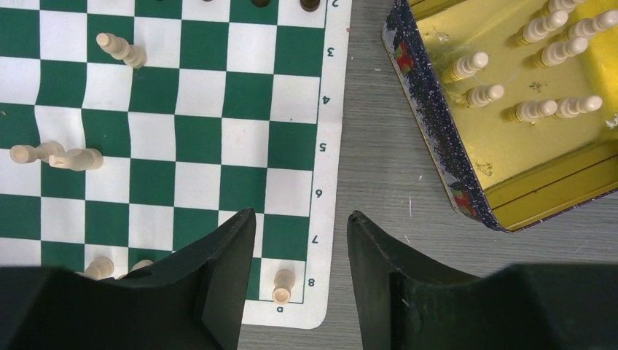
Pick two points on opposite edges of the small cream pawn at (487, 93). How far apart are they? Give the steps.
True span ~ 2.5 cm
Endpoints: (468, 101), (503, 87)
Span in the image = sqrt((503 - 468)**2 + (101 - 87)**2) = 38 px
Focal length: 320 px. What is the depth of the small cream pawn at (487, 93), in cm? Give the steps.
Distance = focal length * true span / span in the image = 320 * 2.5 / 38 = 21.1 cm
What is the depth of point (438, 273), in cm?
7.2
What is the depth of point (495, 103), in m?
0.241
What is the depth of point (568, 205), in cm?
20.1
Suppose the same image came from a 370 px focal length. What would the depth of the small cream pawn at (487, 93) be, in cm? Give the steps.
Distance = focal length * true span / span in the image = 370 * 2.5 / 38 = 24.3 cm
